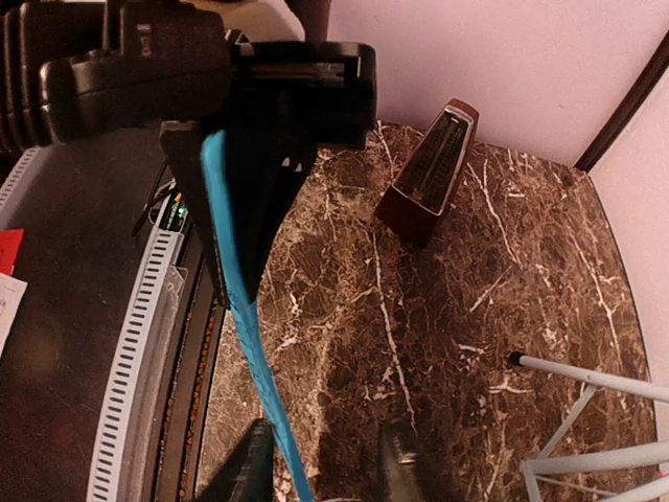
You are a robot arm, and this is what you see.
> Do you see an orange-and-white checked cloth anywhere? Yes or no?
no
> As seen in the photo, which lies farther from the camera: the point at (201,350) or the point at (239,48)? Tell me briefly.
The point at (201,350) is the more distant one.
> So how far away from us is the point at (509,357) in this picture in cm? Tell me briefly.
42.4 centimeters or so.
> Find the distance between the dark reddish-brown pyramid metronome and the camera. Answer in cm. Tell me briefly. Not visible? Then just say can't see it.
Close to 42.9 centimeters.
